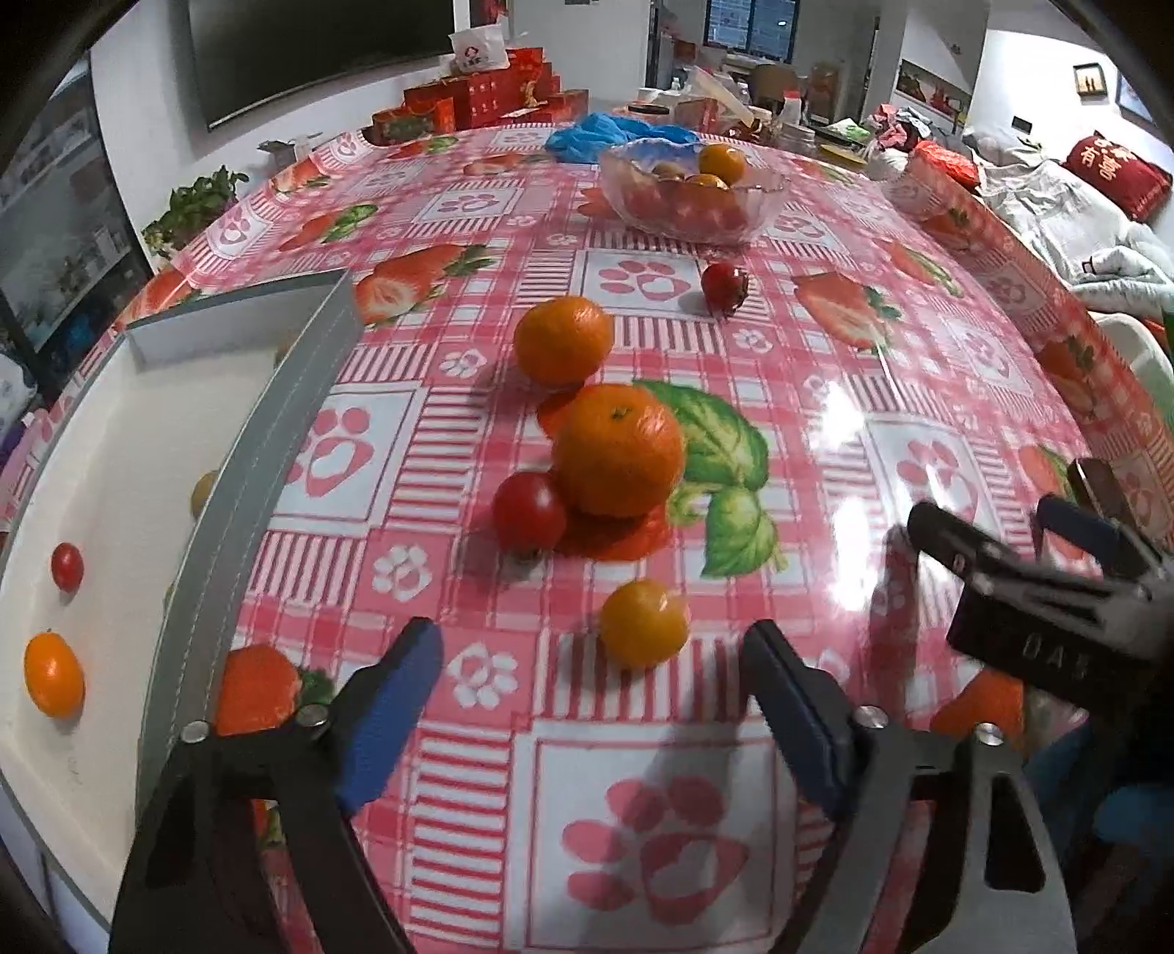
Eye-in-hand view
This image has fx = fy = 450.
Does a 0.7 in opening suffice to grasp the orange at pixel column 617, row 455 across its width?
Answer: No
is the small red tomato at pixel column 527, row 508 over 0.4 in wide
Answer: Yes
